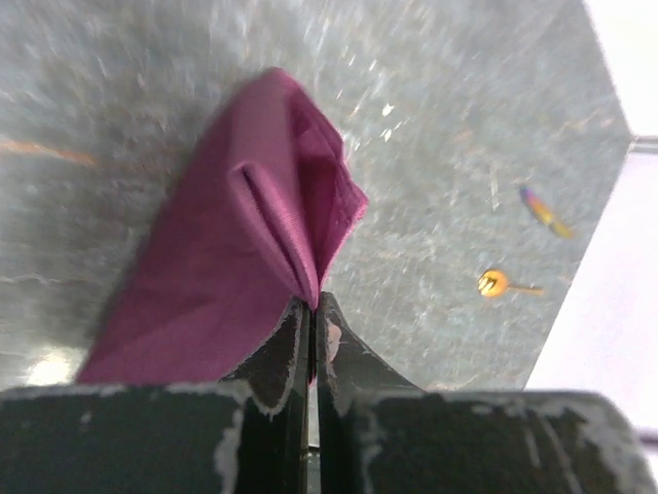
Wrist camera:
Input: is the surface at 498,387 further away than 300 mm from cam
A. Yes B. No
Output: A
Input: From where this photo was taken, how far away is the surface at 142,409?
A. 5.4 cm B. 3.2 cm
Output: B
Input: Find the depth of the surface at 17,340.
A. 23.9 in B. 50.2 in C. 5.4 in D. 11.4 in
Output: D
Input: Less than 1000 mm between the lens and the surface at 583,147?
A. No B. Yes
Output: B
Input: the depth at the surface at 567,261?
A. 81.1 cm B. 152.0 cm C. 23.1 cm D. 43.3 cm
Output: A
